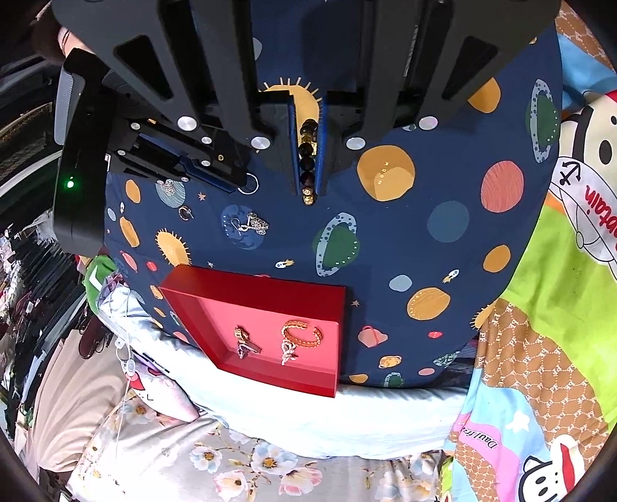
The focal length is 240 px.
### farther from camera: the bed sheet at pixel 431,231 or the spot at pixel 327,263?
spot at pixel 327,263

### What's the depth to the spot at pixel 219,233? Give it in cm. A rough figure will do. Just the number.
26

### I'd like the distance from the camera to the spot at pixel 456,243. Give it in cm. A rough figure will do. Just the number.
19

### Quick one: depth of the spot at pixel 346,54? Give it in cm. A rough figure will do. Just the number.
13

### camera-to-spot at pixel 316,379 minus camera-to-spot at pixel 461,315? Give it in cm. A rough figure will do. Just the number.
14

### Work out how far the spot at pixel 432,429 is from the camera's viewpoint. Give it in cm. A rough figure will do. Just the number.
42

